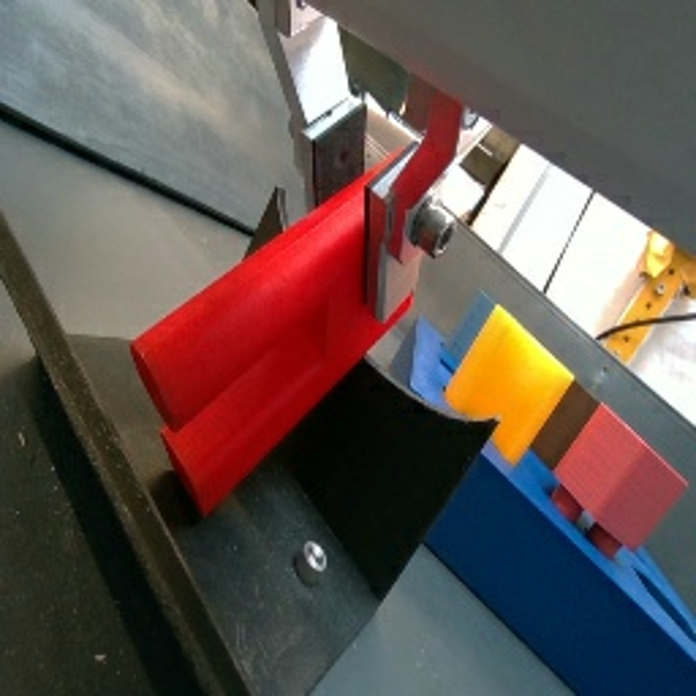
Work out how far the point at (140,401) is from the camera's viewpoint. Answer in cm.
14.9 cm.

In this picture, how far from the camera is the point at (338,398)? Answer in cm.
17.1 cm.

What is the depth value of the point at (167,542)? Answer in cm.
7.8 cm.

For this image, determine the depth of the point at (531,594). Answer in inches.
8.7 in.

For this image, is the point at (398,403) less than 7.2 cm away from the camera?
No.

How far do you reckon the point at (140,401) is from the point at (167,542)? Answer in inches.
3.2 in.

